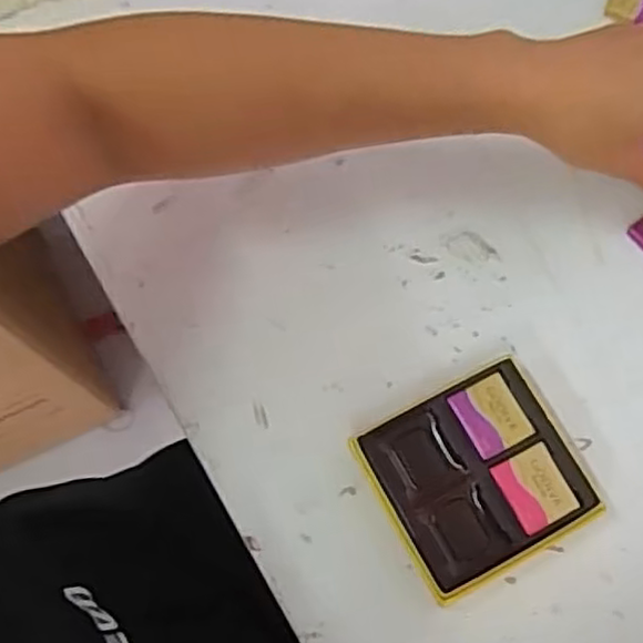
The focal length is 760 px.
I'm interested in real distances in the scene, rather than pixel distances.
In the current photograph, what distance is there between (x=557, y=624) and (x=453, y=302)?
0.191 m

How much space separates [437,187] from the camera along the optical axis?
47.1 centimetres

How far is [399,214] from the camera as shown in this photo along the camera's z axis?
46.9cm

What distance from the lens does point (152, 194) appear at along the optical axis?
19.54 inches

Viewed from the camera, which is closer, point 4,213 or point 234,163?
point 4,213

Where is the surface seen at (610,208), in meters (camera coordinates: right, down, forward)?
(0.174, -0.067, 0.450)

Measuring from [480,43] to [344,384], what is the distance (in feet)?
0.599

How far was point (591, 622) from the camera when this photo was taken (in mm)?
356

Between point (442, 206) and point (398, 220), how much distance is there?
0.090 ft

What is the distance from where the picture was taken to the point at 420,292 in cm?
44.8

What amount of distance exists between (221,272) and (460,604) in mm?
235

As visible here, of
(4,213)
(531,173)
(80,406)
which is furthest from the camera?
(80,406)

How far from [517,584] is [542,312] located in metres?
0.157

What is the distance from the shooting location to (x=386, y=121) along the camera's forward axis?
0.394 metres

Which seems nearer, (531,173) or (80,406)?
(531,173)

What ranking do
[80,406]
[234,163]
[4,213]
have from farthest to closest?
[80,406], [234,163], [4,213]

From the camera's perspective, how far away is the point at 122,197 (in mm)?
497

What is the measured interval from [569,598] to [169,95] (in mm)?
311

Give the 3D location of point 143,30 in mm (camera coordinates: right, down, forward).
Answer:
(-74, -125, 401)

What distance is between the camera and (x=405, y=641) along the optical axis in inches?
14.36

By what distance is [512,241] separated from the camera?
44.9cm

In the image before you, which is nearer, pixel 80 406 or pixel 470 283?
pixel 470 283

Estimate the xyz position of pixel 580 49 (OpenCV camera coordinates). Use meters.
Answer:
(0.129, -0.130, 0.386)
